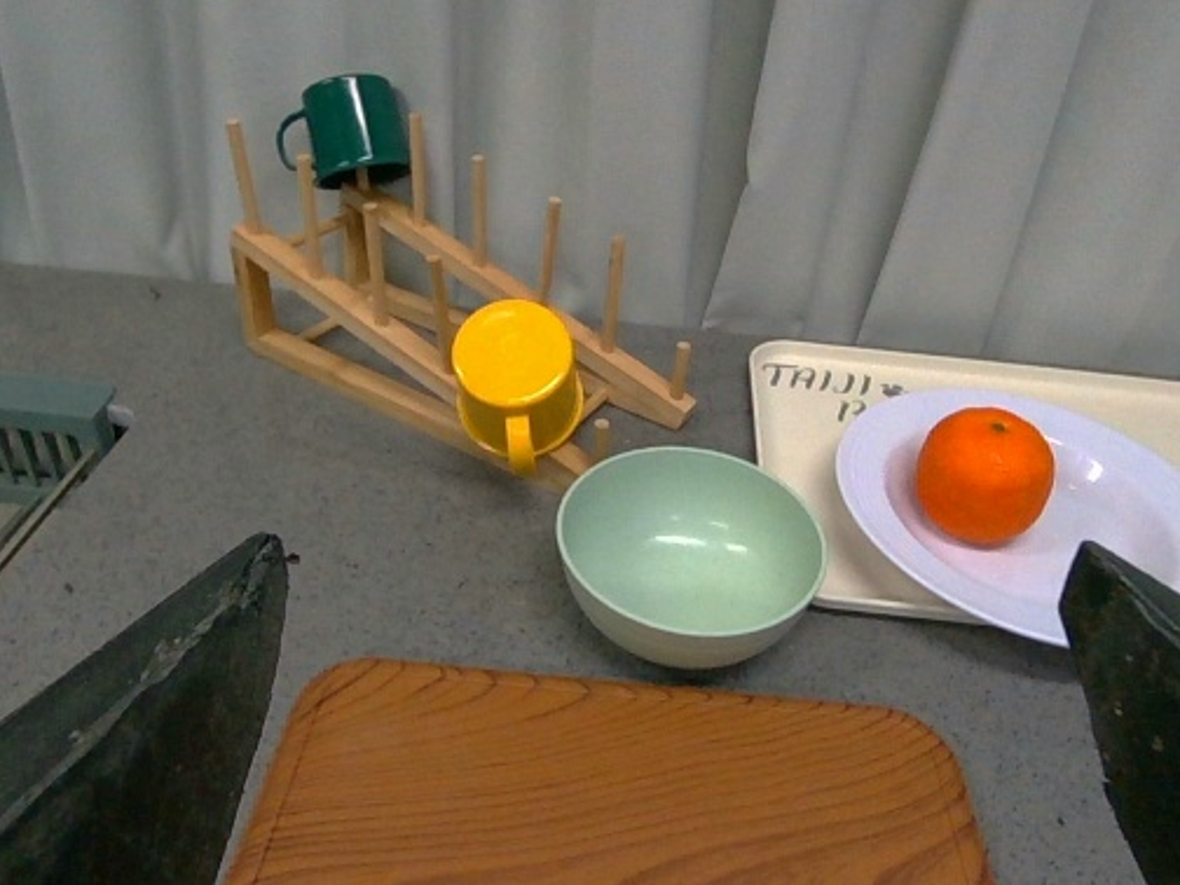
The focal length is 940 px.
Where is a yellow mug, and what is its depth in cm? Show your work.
Pixel: (520, 396)
Edge pixels: (509, 301), (527, 474)
Apparent span = √((527 - 509)² + (474 - 301)²) = 174 px
Physical span ≈ 9.7 cm
Depth = focal length · physical span / apparent span = 940 · 9.7 / 174 = 52.4 cm
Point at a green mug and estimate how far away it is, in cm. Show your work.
Pixel: (354, 120)
Edge pixels: (333, 78), (347, 178)
Apparent span = √((347 - 333)² + (178 - 78)²) = 101 px
Physical span ≈ 7.1 cm
Depth = focal length · physical span / apparent span = 940 · 7.1 / 101 = 66.1 cm
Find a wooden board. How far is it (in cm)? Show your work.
Pixel: (448, 806)
Edge pixels: (258, 803), (968, 803)
Apparent span = 968 - 258 = 710 px
Physical span ≈ 30.4 cm
Depth = focal length · physical span / apparent span = 940 · 30.4 / 710 = 40.2 cm
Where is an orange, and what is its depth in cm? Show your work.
Pixel: (984, 476)
Edge pixels: (953, 536), (1013, 415)
Apparent span = √((1013 - 953)² + (536 - 415)²) = 135 px
Physical span ≈ 7.8 cm
Depth = focal length · physical span / apparent span = 940 · 7.8 / 135 = 54.3 cm
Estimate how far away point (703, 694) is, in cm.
44.6
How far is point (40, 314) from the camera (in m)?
0.73
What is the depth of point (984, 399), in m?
0.67
